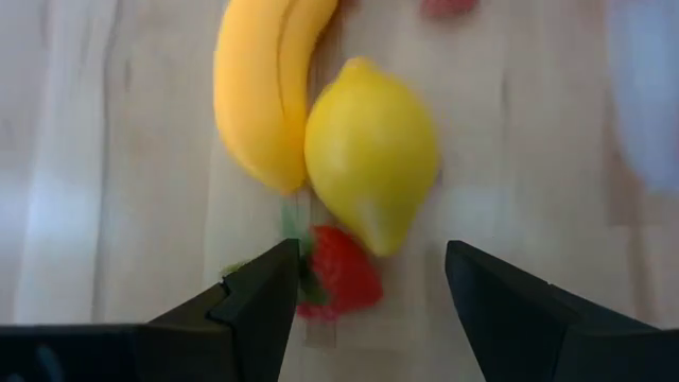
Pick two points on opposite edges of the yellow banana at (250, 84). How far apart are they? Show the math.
Physical size ≈ 3.3 cm
Edge pixels: (214, 78), (307, 95)
Apparent size = sqrt((307 - 214)^2 + (95 - 78)^2) = 95 px
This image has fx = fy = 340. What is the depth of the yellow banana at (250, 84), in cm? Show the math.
Distance = focal length * physical size / apparent size = 340 * 3.3 / 95 = 11.8 cm
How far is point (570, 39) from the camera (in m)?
0.131
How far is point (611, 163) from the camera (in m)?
0.123
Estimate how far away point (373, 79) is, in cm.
10.8
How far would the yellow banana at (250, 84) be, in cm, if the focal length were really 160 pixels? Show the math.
Distance = focal length * physical size / apparent size = 160 * 3.3 / 95 = 5.6 cm
